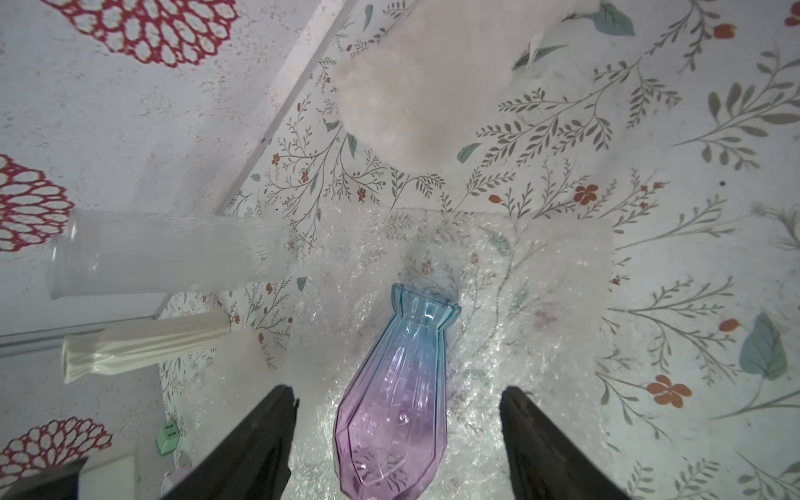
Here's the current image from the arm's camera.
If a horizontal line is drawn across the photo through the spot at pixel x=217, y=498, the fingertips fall above it.
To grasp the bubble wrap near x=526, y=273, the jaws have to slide right.
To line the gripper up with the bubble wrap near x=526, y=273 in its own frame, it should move 10.2 cm right and 3.1 cm down.
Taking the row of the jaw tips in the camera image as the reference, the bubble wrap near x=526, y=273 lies above it.
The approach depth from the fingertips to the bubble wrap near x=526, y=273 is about 12.9 cm.
